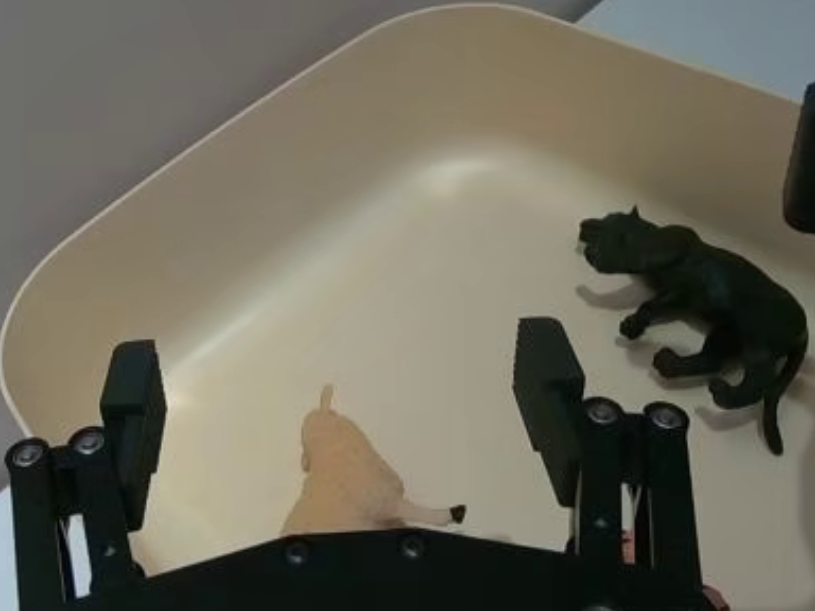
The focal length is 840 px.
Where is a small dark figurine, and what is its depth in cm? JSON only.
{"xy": [703, 283], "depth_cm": 29.5}
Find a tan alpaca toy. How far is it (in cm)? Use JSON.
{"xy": [353, 491], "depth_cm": 28.6}
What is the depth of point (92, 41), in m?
0.269
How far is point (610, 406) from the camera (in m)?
0.155
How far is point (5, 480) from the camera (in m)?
0.322
